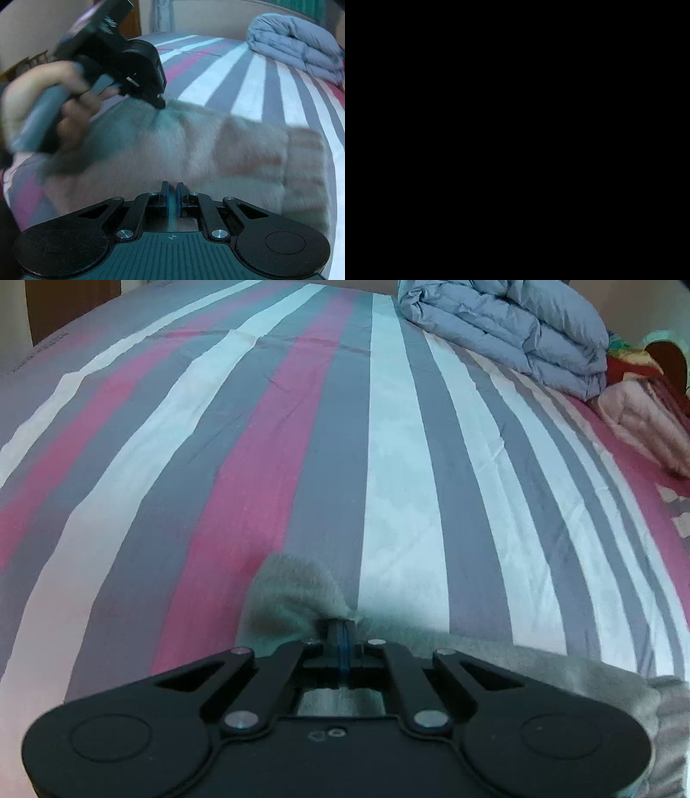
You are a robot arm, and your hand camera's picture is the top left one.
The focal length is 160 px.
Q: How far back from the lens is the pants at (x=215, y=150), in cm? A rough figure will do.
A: Close to 15 cm.
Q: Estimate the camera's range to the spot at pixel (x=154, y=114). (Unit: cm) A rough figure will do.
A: Its depth is about 19 cm.
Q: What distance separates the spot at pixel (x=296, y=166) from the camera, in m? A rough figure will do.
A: About 0.13 m from the camera.
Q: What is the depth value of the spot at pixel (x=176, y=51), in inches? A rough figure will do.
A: The spot at pixel (x=176, y=51) sits about 18 in away.
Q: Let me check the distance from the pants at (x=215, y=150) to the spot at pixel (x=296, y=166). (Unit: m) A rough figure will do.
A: Close to 0.09 m.
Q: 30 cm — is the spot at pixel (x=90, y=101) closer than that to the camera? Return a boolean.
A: True
